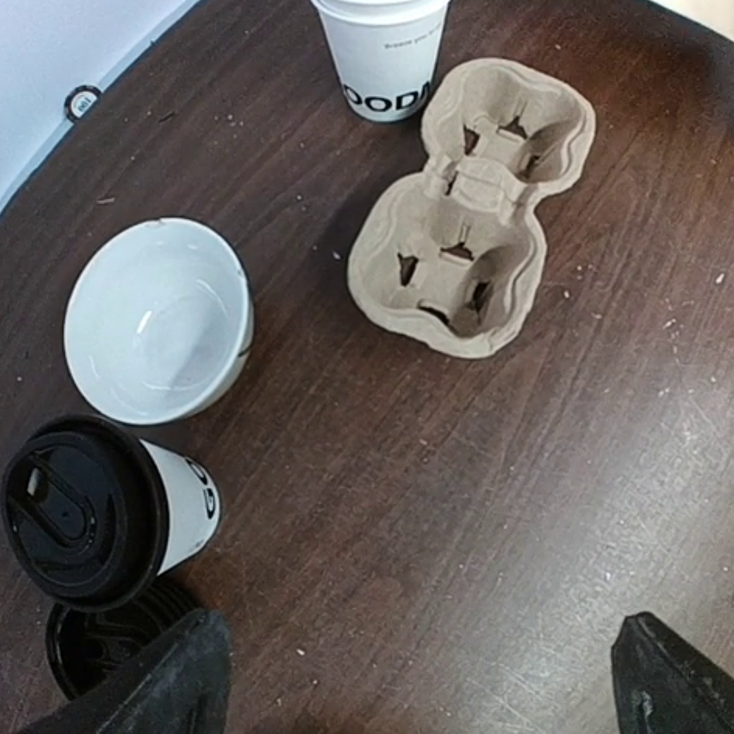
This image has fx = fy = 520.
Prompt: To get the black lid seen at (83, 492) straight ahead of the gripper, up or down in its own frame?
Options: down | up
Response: down

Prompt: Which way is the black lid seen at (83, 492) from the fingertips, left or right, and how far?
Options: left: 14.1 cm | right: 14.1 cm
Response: left: 14.1 cm

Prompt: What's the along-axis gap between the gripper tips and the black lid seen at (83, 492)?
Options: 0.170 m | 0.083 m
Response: 0.083 m

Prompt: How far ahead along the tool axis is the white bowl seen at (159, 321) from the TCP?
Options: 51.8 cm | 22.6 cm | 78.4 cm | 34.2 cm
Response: 22.6 cm

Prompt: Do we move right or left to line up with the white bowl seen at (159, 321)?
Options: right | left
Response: left

